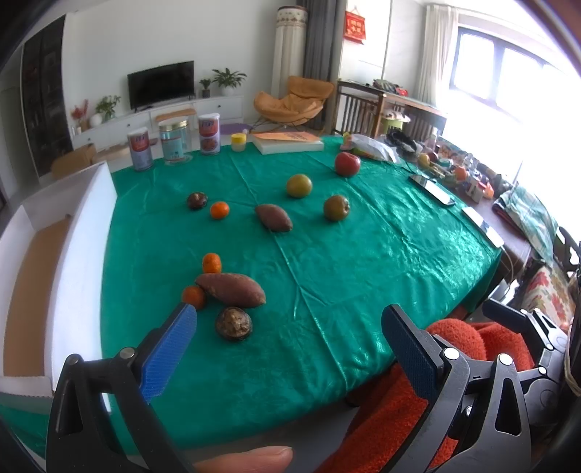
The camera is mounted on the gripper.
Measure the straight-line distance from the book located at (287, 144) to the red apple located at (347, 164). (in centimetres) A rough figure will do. 21 centimetres.
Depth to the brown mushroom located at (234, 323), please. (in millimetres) 227 millimetres.
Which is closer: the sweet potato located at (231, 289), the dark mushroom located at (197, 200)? The sweet potato.
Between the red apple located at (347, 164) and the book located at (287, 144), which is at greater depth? The book.
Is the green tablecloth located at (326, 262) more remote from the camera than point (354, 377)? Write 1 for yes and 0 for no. 1
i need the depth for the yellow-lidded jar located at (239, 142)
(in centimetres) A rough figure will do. 63 centimetres.
